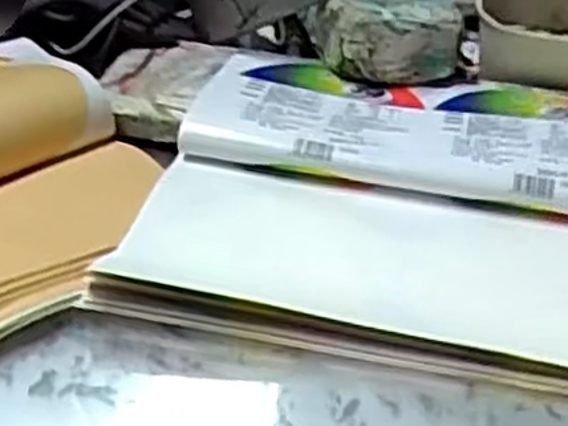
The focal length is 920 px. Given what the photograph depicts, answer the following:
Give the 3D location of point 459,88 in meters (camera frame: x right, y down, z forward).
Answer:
(0.140, -0.100, 0.722)

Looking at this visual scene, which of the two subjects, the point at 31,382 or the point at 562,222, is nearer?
the point at 31,382

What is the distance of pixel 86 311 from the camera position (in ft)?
1.722

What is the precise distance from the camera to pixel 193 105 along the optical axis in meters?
0.699

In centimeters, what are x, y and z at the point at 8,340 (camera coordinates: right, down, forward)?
(-14.6, 6.8, 50.9)

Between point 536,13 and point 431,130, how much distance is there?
21.1 centimetres

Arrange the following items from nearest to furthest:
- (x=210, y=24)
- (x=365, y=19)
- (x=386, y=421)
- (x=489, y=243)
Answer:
(x=386, y=421) → (x=489, y=243) → (x=365, y=19) → (x=210, y=24)

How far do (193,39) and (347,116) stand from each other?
0.173 m

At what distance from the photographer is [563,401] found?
0.485 meters

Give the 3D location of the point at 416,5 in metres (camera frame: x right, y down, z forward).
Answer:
(0.102, -0.160, 0.702)

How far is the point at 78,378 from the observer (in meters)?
0.492

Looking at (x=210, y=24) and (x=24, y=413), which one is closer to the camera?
(x=24, y=413)

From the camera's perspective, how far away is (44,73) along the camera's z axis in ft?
2.187

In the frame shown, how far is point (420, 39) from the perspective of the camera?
698mm

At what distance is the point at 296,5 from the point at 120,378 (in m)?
0.343

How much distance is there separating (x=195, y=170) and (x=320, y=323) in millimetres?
200

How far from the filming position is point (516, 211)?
62.8 centimetres

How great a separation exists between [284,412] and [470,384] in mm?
101

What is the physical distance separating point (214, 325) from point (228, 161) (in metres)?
0.178

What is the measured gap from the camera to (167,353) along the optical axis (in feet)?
1.682

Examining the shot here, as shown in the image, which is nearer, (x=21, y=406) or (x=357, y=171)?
(x=21, y=406)

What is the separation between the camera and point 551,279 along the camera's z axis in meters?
0.613

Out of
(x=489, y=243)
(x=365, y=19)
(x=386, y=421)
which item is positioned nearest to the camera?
(x=386, y=421)
